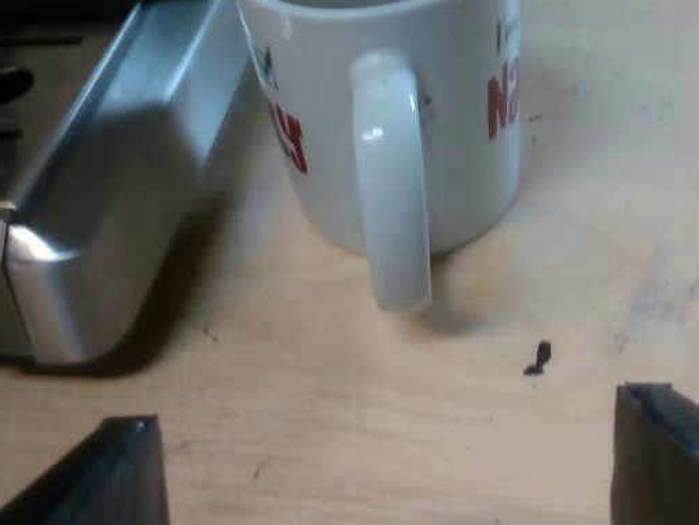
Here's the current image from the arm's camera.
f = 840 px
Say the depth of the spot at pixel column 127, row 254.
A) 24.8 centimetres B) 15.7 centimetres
A
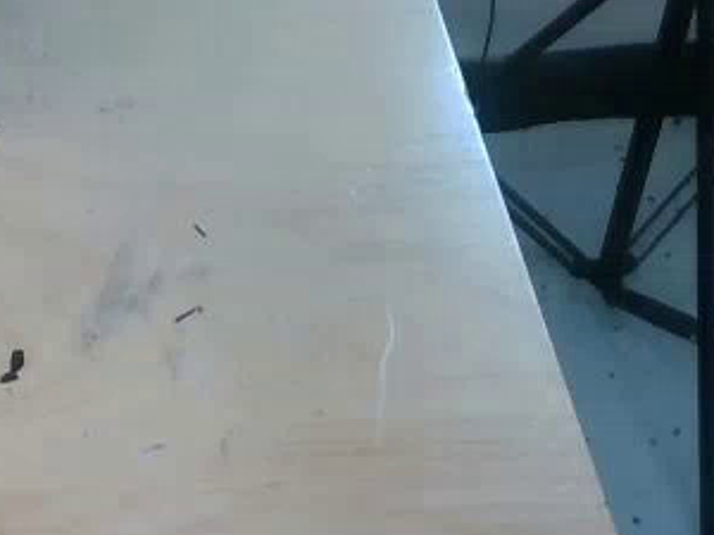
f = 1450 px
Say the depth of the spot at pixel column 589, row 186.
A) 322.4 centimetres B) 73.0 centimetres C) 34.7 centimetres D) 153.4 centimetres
D
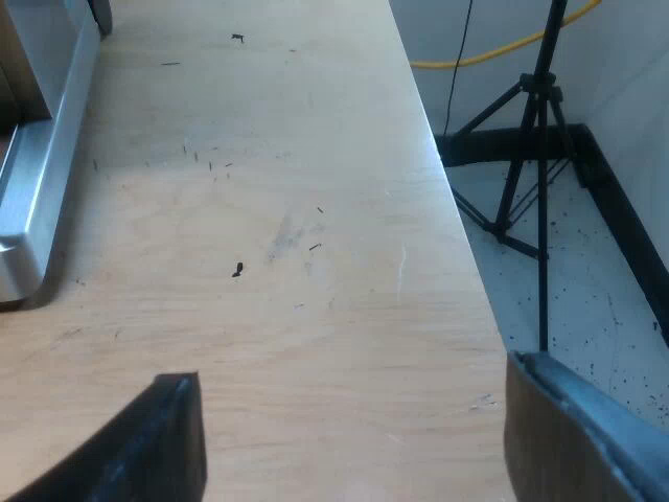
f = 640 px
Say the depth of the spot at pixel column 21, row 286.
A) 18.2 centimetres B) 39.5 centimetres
B
